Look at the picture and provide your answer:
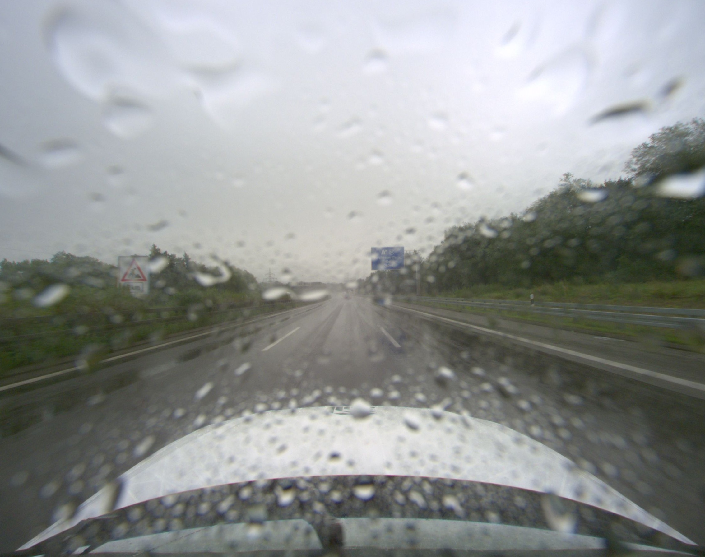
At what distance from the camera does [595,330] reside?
10.4 meters

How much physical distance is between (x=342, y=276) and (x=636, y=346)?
142 feet

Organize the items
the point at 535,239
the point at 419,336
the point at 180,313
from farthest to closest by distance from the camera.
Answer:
the point at 419,336
the point at 535,239
the point at 180,313

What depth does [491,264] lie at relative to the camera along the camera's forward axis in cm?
4763

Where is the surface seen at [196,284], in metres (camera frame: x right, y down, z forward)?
(-6.83, 0.28, 12.97)

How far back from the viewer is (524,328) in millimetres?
11874

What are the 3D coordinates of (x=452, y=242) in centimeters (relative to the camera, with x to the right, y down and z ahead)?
(1892, -665, 5842)

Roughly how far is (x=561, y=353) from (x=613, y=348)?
1652 millimetres

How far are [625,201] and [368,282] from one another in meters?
32.1

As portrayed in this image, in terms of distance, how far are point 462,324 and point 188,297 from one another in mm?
12831

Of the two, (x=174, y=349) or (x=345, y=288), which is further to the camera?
(x=345, y=288)

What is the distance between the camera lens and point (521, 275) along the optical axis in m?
35.4

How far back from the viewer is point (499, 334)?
1068cm

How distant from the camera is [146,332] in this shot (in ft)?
34.9

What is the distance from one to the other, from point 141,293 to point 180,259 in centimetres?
217

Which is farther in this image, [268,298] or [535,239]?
[535,239]

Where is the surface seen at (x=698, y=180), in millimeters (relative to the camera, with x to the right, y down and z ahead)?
(9051, -2514, 8240)

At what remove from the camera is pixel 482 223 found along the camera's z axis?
5714 cm

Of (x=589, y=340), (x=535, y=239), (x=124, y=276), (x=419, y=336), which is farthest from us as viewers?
(x=419, y=336)

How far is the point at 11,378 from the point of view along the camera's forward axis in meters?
5.99

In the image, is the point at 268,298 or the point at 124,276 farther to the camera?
the point at 268,298

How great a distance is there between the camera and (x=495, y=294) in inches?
1158

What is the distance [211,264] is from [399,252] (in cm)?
3962
